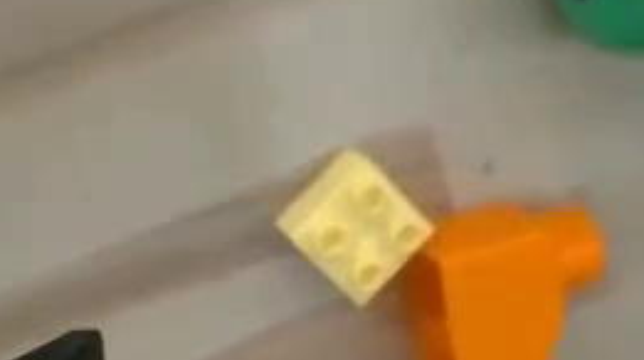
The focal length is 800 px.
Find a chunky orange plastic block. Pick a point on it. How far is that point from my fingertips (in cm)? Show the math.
Where the fingertips would meet: at (389, 359), depth ≈ 11.0 cm
Chunky orange plastic block: at (502, 262), depth ≈ 22.9 cm
Forward = object depth - fingertip depth = 22.9 - 11.0 = 11.9 cm
Right of the fingertips ≈ 4.3 cm
Down from the fingertips ≈ -0.7 cm
Straight-line distance = √(forward² + right² + down²) = √(11.9² + 4.3² + (-0.7)²) = 12.7 cm
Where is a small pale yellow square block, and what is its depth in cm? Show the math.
Pixel: (354, 225)
Edges: (313, 183), (398, 269)
Size in pixels = √((398 - 313)² + (269 - 183)²) = 121 px
Physical size ≈ 3.5 cm
Depth = focal length × physical size / size in pixels = 800 × 3.5 / 121 = 23.1 cm
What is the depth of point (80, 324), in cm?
23.2
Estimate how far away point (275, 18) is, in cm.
22.5
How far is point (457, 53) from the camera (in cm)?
24.3
